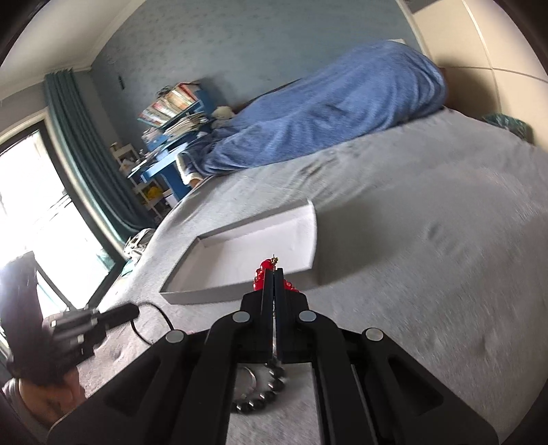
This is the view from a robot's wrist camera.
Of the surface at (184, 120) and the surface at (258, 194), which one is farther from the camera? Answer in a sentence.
Comparing the surface at (258, 194) with the surface at (184, 120), the object at greater depth is the surface at (184, 120).
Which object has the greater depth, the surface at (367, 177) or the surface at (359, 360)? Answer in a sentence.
Of the surface at (367, 177) and the surface at (359, 360), the one sitting further away is the surface at (367, 177).
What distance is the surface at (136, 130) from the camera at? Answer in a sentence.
Seen from the camera, the surface at (136, 130) lies at a depth of 1.767 m.
